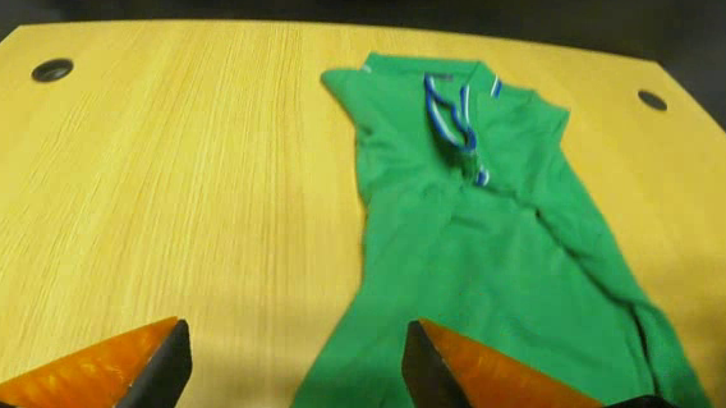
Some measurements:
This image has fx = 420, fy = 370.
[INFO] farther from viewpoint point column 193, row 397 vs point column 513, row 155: point column 513, row 155
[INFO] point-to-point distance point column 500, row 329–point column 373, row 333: 8 cm
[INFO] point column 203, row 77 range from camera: 38 cm
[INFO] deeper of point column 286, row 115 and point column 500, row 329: point column 286, row 115
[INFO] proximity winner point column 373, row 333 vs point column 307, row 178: point column 373, row 333
